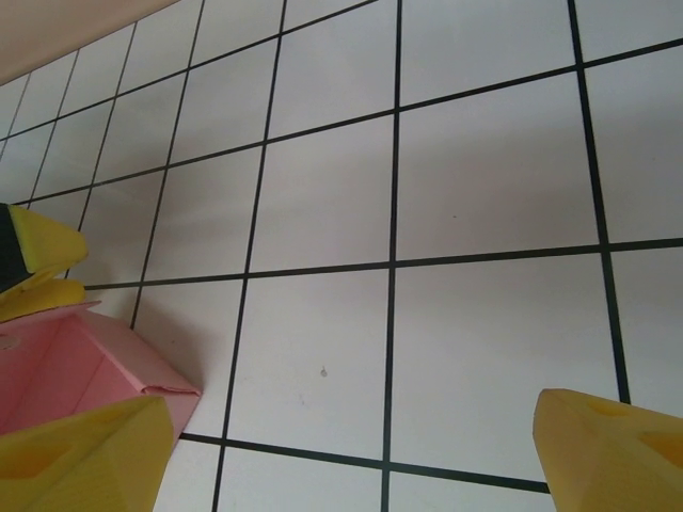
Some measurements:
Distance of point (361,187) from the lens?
25.5 cm
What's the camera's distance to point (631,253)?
18.1 cm
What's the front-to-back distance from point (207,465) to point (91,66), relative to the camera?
22.4 cm
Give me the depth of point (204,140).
33.6 cm
